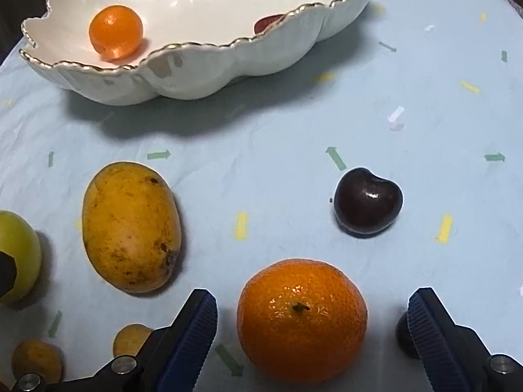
When it comes to actual width, the wider of the large tangerine at [301, 320] and the dark cherry at [368, 201] is the large tangerine.
Shifting the dark cherry at [368, 201] onto where the large tangerine at [301, 320] is means going, along the camera's axes, 1.1 inches left, 1.5 inches down and 1.6 inches back.
